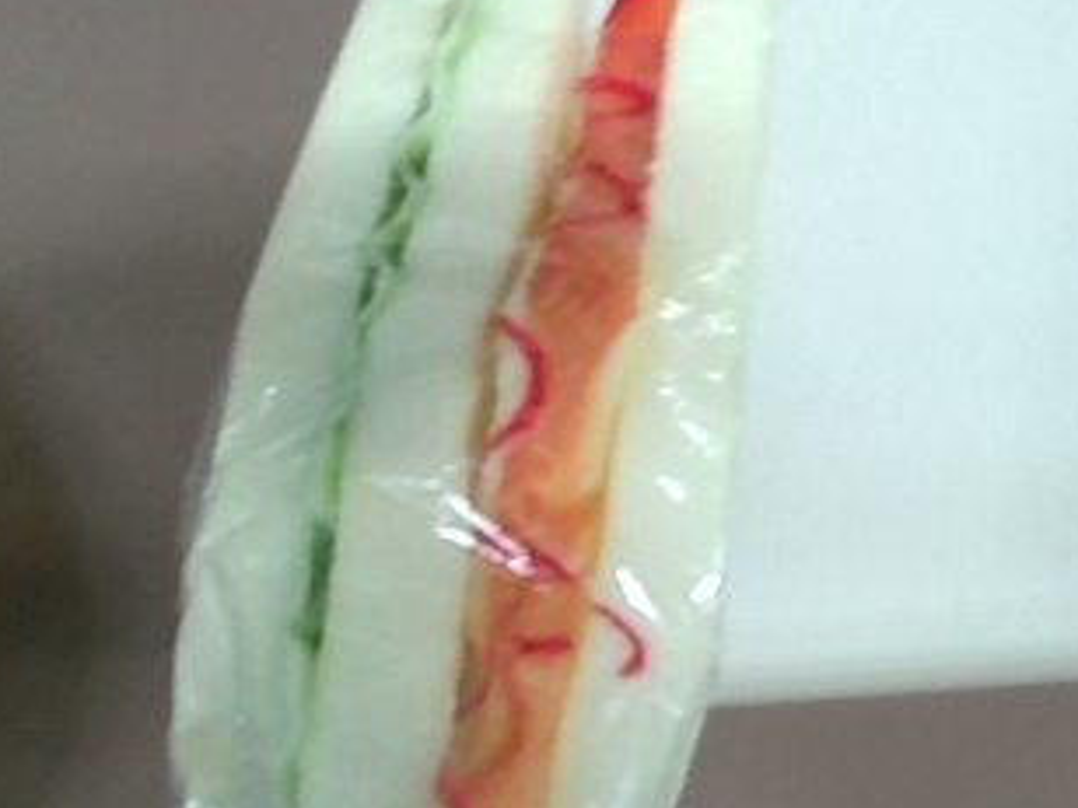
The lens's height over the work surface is 17 inches.
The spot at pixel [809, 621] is 0 inches above the work surface.
